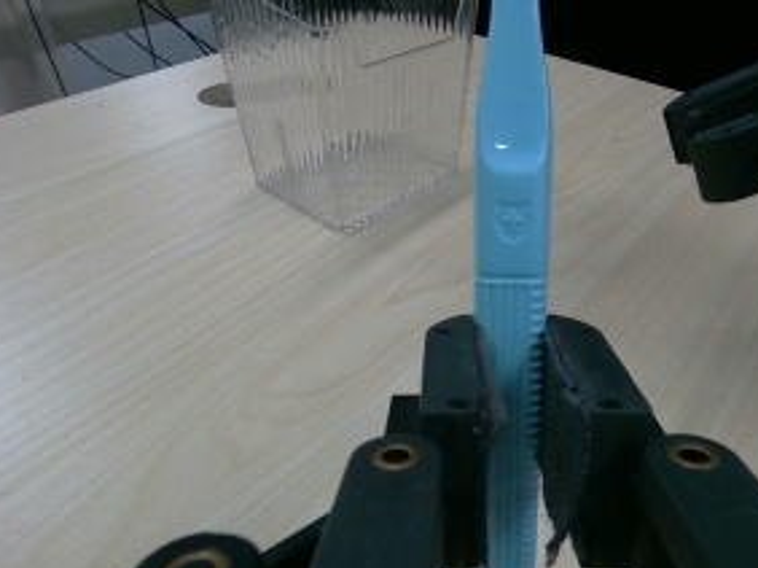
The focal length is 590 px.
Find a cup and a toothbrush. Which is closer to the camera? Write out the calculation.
Cup: at (345, 68), depth ~ 25.6 cm
Toothbrush: at (514, 122), depth ~ 7.8 cm
Compare the depths: 7.8 < 25.6
Closer to the camera: toothbrush
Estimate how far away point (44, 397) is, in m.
0.224
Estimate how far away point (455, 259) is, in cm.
30.4
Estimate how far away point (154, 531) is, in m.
0.188
